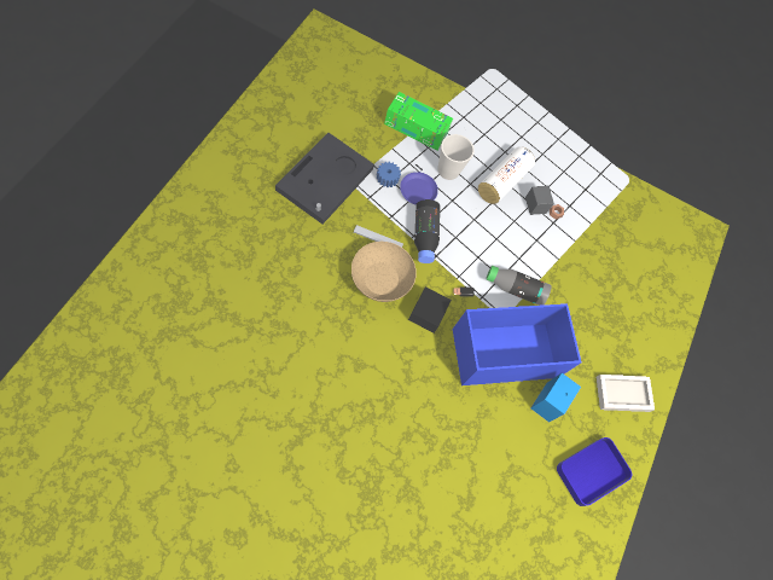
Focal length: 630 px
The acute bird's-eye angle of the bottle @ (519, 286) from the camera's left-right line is 21°.
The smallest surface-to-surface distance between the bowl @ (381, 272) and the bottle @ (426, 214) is 1.8 cm.
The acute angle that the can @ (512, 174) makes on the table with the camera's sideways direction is 49°.
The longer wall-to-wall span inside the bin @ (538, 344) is 17.8 cm.
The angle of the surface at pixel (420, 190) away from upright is 90°.
